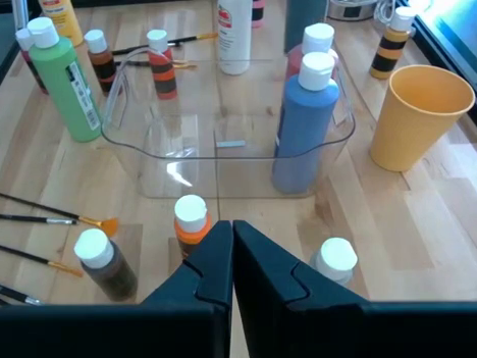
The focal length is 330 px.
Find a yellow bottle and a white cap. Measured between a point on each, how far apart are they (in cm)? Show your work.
Yellow bottle: at (68, 21), depth: about 59.4 cm
White cap: at (93, 248), depth: about 26.2 cm
Offset across the image: about 37.7 cm
Depth offset = 59.4 - 26.2 = 33.2 cm
Distance = sqrt(offset across the image^2 + depth offset^2) = sqrt(37.7^2 + 33.2^2) = 50.2 cm
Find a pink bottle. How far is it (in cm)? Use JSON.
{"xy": [320, 32], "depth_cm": 30.4}
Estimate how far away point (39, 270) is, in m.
0.358
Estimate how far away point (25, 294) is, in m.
0.343
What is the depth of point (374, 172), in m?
0.411
